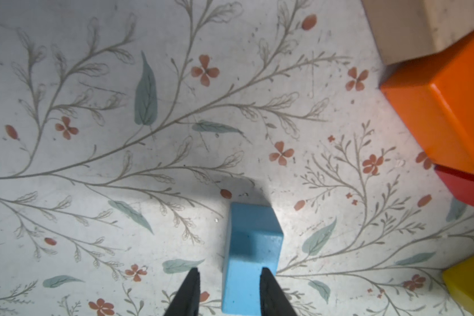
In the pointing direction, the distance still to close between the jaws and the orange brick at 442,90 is 2.2 cm.
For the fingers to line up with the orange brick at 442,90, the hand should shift 8.9 cm right.
